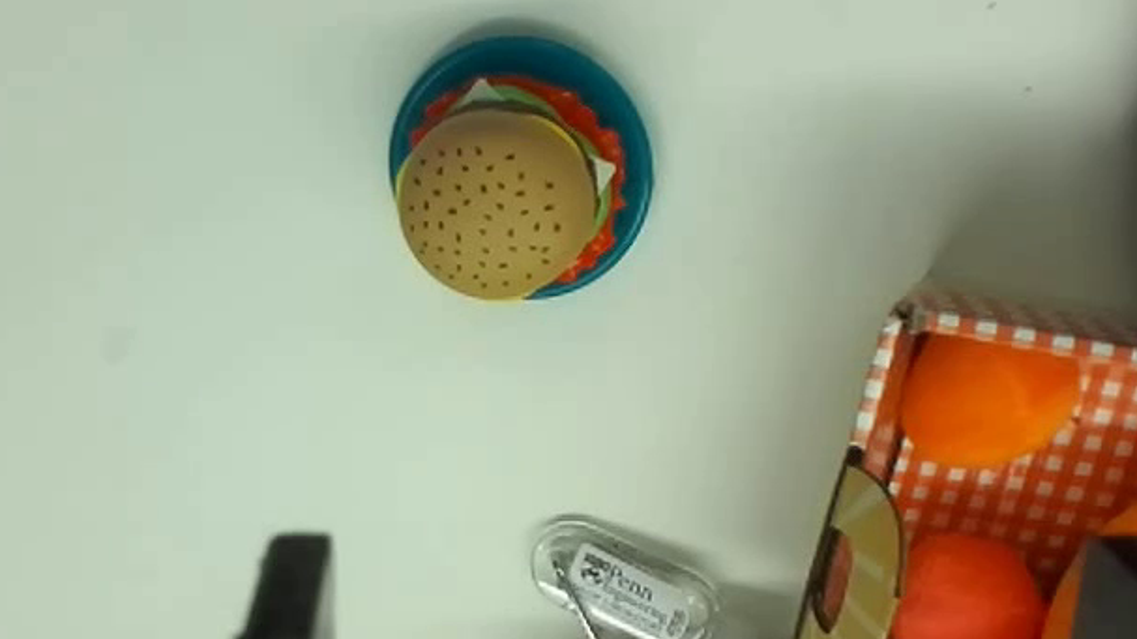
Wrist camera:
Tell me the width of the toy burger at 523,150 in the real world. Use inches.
3.7in
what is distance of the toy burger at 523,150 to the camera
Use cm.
45.0cm
